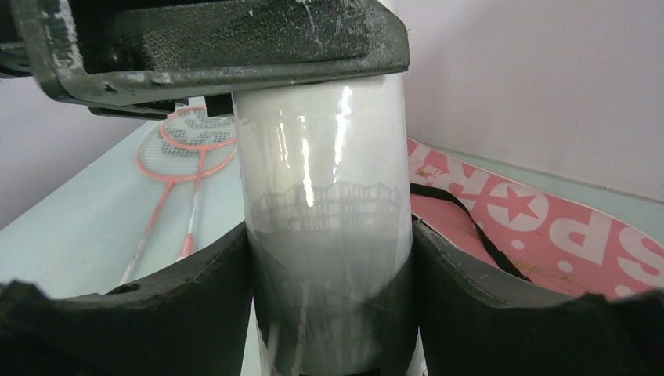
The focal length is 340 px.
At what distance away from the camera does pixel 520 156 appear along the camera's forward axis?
65.2cm

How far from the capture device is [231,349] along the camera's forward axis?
0.10 m

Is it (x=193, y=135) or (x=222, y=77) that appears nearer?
(x=222, y=77)

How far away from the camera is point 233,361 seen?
106mm

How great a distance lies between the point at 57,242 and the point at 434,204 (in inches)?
23.68

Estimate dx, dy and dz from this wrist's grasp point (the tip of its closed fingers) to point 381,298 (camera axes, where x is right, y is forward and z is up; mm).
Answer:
(15, -45, -16)

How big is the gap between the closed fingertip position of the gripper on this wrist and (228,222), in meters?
0.44

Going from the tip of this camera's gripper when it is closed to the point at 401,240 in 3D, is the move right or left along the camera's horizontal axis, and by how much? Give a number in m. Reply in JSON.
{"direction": "right", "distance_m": 0.022}

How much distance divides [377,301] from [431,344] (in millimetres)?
26

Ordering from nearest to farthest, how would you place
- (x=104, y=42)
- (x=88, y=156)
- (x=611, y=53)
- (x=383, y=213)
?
(x=104, y=42) < (x=383, y=213) < (x=611, y=53) < (x=88, y=156)

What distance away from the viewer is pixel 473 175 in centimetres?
60.8

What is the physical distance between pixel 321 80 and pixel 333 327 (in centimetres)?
7.2

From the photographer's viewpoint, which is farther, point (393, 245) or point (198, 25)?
point (393, 245)

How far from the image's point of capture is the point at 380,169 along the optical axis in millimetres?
103

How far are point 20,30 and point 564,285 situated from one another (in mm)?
565

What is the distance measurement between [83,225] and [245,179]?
1.896 feet

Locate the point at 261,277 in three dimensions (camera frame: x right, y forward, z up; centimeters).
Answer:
(-2.4, 11.0, -2.9)

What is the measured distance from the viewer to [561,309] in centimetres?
4.6

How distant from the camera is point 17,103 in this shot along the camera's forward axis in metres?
0.55

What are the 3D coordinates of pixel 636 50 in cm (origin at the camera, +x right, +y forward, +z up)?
(43.3, 48.0, 19.8)

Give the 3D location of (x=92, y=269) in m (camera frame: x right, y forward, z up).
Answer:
(-0.353, 0.484, -0.118)

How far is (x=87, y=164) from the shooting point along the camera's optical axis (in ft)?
2.22

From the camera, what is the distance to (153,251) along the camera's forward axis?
508 mm

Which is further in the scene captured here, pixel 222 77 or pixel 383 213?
pixel 383 213

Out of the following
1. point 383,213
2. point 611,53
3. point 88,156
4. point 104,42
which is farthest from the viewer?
point 88,156

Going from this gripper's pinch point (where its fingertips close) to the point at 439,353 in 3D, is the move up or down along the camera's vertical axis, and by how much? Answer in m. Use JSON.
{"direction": "down", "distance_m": 0.032}

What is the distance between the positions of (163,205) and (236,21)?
561 mm
